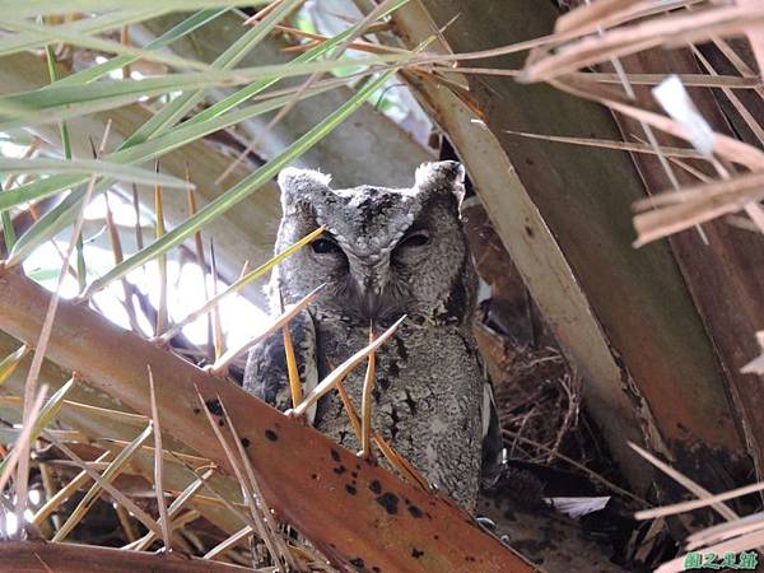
[INFO] distance camera to the owl located at x=374, y=294 (cm): 70.8
[INFO] the owl located at x=374, y=294 span across (cm): 10.6
